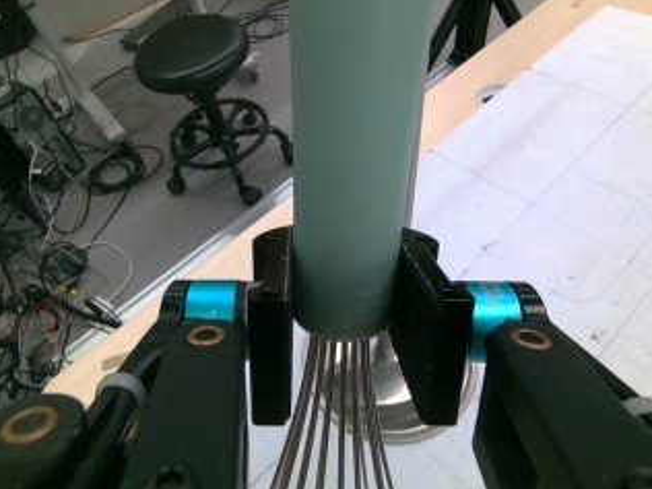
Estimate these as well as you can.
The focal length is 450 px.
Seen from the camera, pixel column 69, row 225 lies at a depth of 1.406 metres.
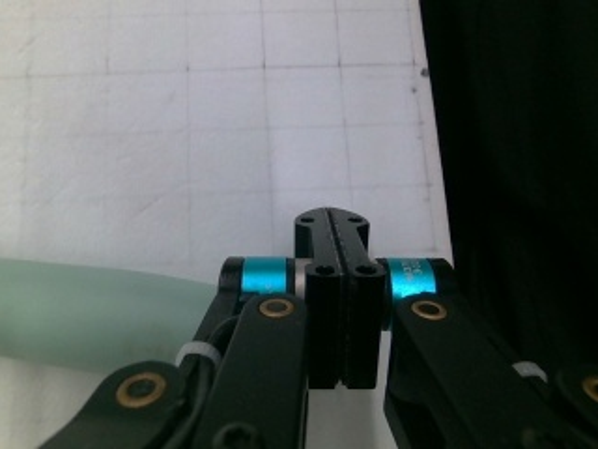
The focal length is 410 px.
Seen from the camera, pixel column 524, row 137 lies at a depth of 0.246 metres.
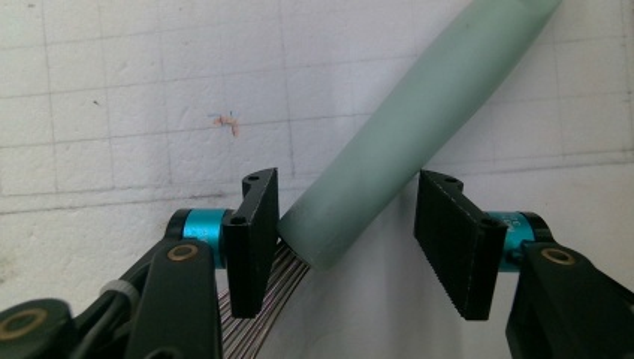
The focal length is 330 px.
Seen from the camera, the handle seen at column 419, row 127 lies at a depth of 0.088 metres.
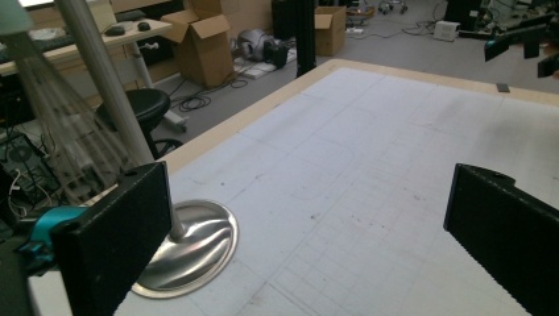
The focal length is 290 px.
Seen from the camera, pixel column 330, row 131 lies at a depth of 0.542 metres.
